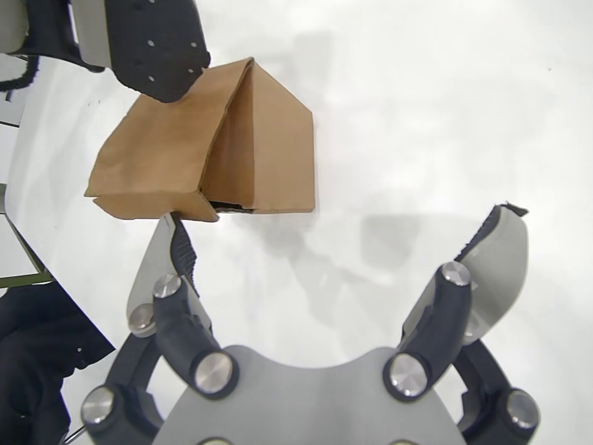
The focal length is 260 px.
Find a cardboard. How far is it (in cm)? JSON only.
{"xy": [235, 146], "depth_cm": 13.7}
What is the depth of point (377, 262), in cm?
19.3
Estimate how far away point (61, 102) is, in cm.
35.0
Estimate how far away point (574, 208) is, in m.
0.15
